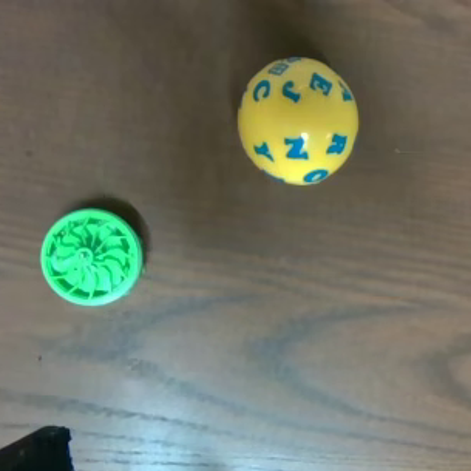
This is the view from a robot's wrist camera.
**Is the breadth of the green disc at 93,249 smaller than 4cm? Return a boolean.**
False

